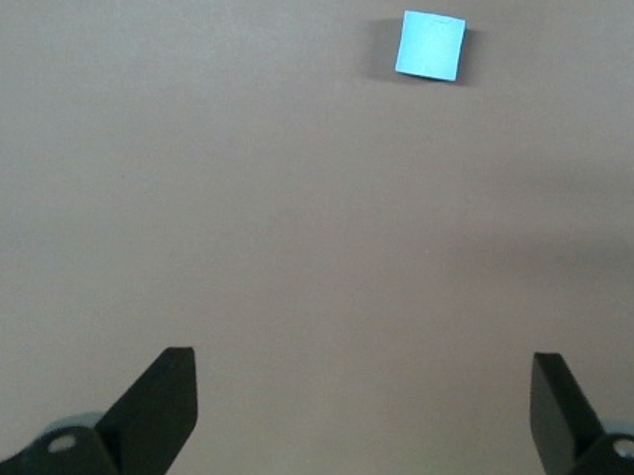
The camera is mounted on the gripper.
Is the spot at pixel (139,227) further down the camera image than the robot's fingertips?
No.
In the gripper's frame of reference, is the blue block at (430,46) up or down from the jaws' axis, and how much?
14.8 centimeters up.
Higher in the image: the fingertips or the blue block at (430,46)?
The blue block at (430,46).
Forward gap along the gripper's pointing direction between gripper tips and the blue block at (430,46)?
About 40.8 centimeters.
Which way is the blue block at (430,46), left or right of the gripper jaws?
Right.
